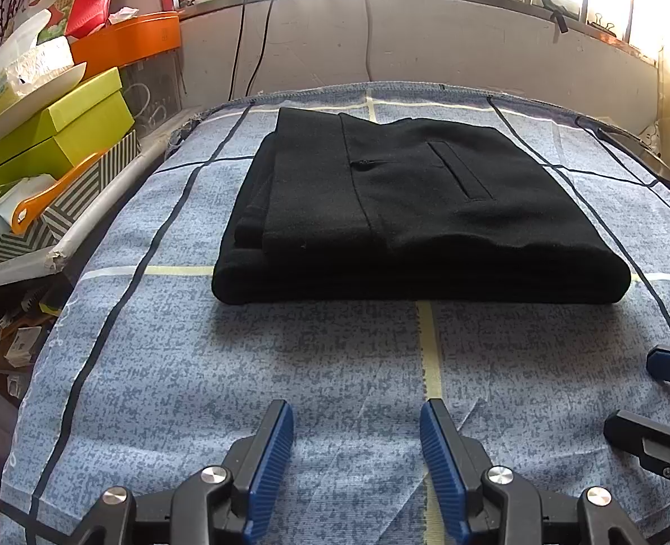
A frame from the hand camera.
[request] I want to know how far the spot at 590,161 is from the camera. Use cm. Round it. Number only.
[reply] 32
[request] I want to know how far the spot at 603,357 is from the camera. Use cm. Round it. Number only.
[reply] 13
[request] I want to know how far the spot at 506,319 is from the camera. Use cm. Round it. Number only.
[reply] 15
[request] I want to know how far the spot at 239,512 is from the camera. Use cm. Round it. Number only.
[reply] 6
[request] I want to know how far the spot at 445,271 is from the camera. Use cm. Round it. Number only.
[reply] 15
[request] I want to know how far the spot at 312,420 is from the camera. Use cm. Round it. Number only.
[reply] 12
